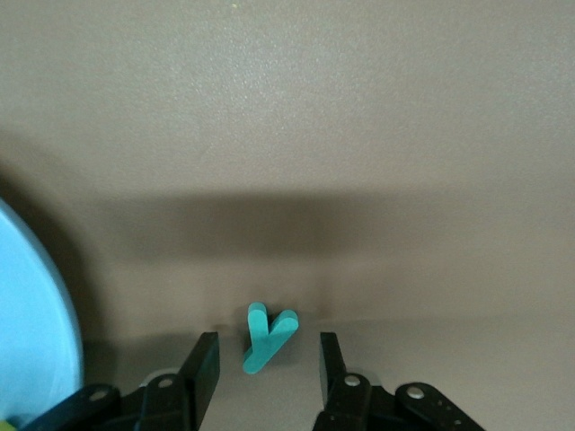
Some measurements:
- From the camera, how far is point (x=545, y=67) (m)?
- 0.150 m
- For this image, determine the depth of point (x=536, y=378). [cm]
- 18.1 cm
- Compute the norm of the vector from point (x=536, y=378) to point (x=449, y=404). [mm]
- 118 mm
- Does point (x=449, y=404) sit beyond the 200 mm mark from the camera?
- No
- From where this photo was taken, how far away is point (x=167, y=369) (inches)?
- 6.5 in
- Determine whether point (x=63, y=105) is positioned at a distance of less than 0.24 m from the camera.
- Yes
